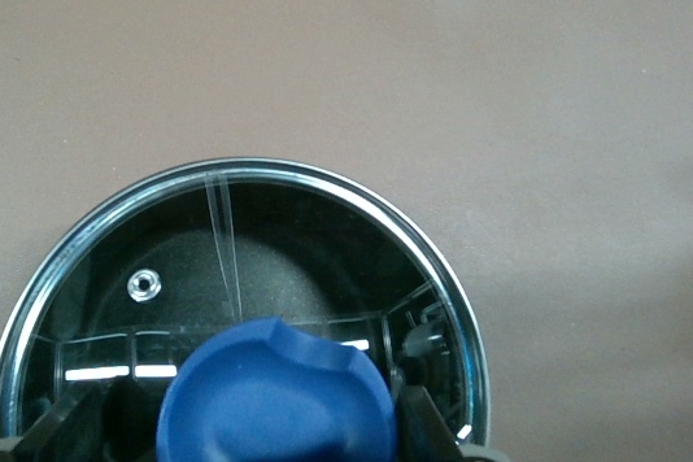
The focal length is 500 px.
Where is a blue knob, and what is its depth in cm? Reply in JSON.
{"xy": [277, 428], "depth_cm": 12.7}
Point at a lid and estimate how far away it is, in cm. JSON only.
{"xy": [291, 243], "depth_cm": 24.3}
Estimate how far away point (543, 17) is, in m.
0.32
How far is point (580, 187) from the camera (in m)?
0.31
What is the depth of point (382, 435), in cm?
12.7
